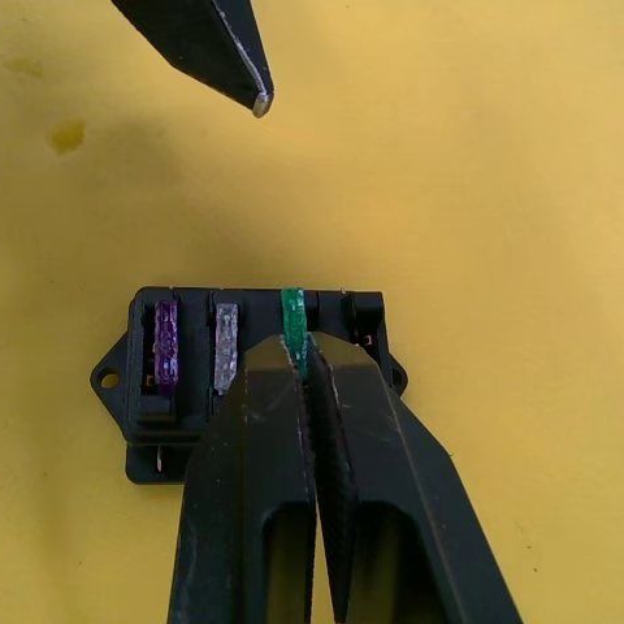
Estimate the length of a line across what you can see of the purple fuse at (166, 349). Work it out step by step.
Actual size ≈ 2.3 cm
Endpoints: (166, 302), (166, 393)
Size in pixels = 393 - 302 = 91 px
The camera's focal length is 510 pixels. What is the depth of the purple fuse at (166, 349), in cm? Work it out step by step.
Depth = focal length * actual size / size in pixels = 510 * 2.3 / 91 = 12.9 cm
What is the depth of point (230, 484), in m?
0.063
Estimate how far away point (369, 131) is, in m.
0.169
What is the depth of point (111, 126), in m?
0.160
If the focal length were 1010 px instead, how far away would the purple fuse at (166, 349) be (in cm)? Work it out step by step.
Depth = focal length * actual size / size in pixels = 1010 * 2.3 / 91 = 25.5 cm
